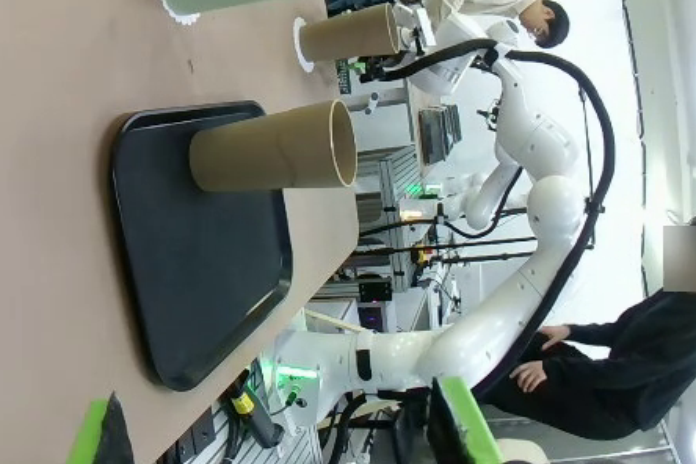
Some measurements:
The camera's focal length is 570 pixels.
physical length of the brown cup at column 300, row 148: 16.9 centimeters.
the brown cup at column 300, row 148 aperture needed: 7.1 centimeters.
